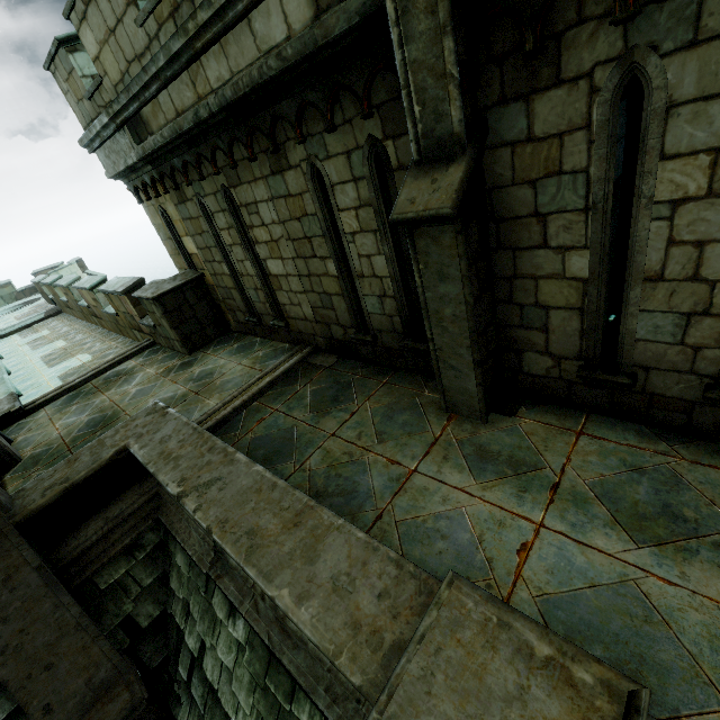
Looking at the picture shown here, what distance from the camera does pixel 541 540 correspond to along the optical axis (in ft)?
9.75

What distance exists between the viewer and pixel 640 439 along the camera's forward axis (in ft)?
11.5

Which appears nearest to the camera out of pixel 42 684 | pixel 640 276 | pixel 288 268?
pixel 640 276

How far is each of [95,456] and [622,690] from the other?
5.56 meters

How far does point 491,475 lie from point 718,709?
1.92 metres

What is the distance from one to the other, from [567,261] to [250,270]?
17.7 feet

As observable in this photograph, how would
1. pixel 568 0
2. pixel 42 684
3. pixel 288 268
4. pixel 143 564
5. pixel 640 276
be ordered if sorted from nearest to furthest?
pixel 568 0 < pixel 640 276 < pixel 42 684 < pixel 143 564 < pixel 288 268

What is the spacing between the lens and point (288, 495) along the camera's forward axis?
3.23m

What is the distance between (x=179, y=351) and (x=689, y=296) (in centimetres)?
909

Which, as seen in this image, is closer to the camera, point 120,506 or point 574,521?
point 574,521

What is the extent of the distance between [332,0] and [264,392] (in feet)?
16.2

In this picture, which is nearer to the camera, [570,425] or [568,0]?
[568,0]

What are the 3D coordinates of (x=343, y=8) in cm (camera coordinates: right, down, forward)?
(-14, -294, 301)

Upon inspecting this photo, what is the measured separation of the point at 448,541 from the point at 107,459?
14.0ft

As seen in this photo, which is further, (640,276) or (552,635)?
(640,276)

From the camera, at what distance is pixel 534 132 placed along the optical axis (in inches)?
113

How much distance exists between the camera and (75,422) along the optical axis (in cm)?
707

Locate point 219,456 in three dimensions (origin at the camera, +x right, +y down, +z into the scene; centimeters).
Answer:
(-155, 106, 397)

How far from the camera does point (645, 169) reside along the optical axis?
2564 mm

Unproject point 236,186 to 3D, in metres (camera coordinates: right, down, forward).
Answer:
(-1.94, -2.74, 5.68)

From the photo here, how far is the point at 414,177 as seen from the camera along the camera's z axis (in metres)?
3.26

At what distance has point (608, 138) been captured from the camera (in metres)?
2.61

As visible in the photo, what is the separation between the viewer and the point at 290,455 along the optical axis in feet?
15.4
